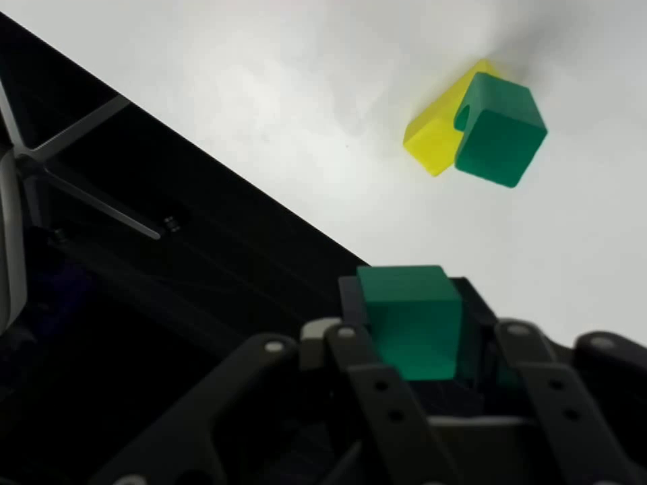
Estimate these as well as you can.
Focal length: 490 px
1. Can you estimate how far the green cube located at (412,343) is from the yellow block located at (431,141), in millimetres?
161mm
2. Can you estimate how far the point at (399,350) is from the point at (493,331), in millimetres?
33mm
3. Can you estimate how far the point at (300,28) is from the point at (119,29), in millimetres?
118mm
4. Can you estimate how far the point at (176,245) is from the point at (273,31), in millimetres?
1148mm
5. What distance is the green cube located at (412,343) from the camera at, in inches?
6in
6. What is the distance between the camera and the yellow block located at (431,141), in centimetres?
28cm
